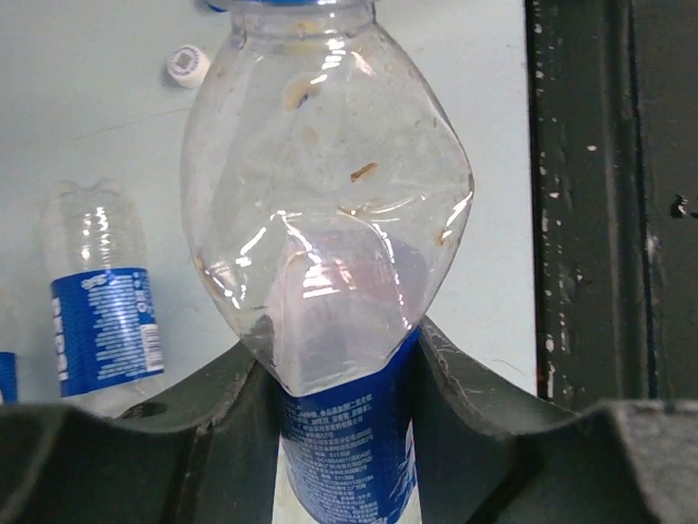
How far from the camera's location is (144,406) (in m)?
0.079

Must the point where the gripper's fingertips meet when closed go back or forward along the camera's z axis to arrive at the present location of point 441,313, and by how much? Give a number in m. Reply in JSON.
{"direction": "forward", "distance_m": 0.157}

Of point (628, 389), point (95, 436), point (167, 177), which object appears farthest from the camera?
point (167, 177)

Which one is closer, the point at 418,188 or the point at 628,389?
the point at 418,188

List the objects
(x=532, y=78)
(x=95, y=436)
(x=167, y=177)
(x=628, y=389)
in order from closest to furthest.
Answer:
(x=95, y=436) < (x=628, y=389) < (x=532, y=78) < (x=167, y=177)

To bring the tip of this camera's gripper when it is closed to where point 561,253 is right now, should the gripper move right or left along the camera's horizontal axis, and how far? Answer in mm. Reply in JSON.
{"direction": "right", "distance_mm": 134}

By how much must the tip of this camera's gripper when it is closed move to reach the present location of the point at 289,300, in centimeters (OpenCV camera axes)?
(-1.2, -1.0, -5.8)

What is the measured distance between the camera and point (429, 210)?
0.336 ft

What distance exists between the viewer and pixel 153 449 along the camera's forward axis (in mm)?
42

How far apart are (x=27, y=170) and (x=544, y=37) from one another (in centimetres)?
41.5

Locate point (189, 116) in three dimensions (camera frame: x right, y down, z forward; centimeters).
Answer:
(-12.4, -11.3, 36.6)

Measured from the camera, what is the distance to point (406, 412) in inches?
3.68

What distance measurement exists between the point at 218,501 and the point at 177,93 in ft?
1.224

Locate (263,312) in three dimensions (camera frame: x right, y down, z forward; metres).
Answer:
(-0.017, 0.010, 0.092)

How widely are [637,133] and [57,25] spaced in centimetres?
46.6

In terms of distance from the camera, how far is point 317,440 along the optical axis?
0.111 meters

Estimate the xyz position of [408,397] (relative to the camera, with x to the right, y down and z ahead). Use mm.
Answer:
(11, 25, 87)

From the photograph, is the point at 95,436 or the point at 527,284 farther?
the point at 527,284

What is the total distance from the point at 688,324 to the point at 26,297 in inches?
18.51

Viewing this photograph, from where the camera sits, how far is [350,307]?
0.096 metres

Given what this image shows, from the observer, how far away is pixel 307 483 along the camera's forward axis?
0.404 ft

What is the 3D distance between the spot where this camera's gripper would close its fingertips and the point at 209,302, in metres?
0.219

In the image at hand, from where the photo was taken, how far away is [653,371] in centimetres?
27.1

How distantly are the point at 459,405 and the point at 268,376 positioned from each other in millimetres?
42

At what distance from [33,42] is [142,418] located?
469 millimetres

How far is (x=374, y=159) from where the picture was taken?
0.322 ft

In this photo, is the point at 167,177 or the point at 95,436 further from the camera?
the point at 167,177
